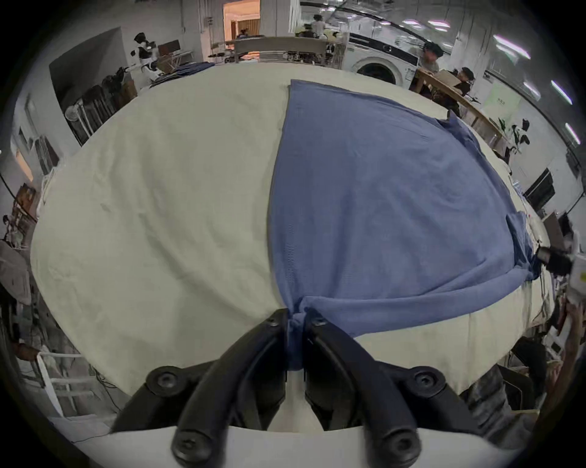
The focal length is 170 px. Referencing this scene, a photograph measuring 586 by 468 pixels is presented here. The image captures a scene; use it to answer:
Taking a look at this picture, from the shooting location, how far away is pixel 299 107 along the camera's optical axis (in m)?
0.23

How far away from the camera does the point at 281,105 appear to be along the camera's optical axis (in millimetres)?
234

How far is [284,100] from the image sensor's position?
0.25m

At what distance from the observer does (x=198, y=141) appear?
0.584 feet

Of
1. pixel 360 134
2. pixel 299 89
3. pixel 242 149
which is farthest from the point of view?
pixel 299 89

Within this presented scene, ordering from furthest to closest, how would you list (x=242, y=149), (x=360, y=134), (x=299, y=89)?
(x=299, y=89) > (x=360, y=134) > (x=242, y=149)

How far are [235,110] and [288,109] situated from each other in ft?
0.28

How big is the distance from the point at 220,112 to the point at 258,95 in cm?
9.6

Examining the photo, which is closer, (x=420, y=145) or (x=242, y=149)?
(x=242, y=149)

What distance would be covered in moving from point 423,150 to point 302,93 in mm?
253

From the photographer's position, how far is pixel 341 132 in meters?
0.21

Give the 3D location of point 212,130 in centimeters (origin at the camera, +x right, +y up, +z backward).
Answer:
(-10.8, 13.9, -18.9)

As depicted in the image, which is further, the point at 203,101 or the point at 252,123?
the point at 203,101

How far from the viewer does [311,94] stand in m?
0.27

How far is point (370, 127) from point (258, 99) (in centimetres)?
19.9

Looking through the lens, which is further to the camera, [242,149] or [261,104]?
[261,104]

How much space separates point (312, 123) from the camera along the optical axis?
0.692 ft

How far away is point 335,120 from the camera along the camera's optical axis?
0.727 ft

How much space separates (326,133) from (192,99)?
31.2cm

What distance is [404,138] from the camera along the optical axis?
22.5 centimetres

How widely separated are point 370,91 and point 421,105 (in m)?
0.30

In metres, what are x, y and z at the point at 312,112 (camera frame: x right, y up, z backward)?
(0.030, 0.191, -0.228)

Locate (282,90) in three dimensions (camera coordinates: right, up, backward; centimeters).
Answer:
(-2.2, 29.7, -27.7)
